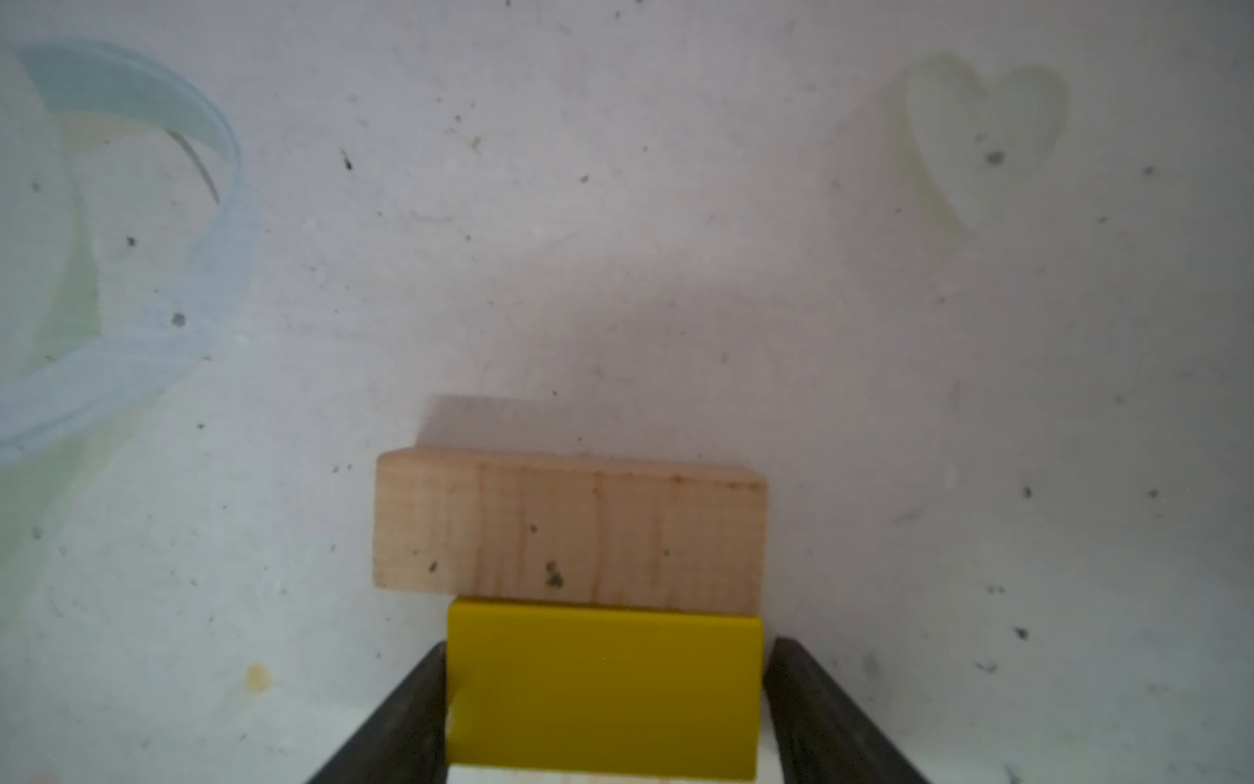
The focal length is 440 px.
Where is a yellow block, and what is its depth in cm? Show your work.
Location: (594, 690)
Edge pixels: (447, 680), (759, 700)
Apparent span = sqrt((759 - 447)^2 + (700 - 680)^2) = 313 px
Physical span ≈ 5.9 cm
Distance = focal length * physical span / apparent span = 440 * 5.9 / 313 = 8.3 cm
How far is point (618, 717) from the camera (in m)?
0.08
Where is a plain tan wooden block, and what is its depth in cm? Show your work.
Location: (490, 524)
Edge pixels: (375, 515), (764, 543)
Apparent span = sqrt((764 - 375)^2 + (543 - 515)^2) = 390 px
Physical span ≈ 7.4 cm
Distance = focal length * physical span / apparent span = 440 * 7.4 / 390 = 8.3 cm
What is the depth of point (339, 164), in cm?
9.7
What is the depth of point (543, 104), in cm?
9.5
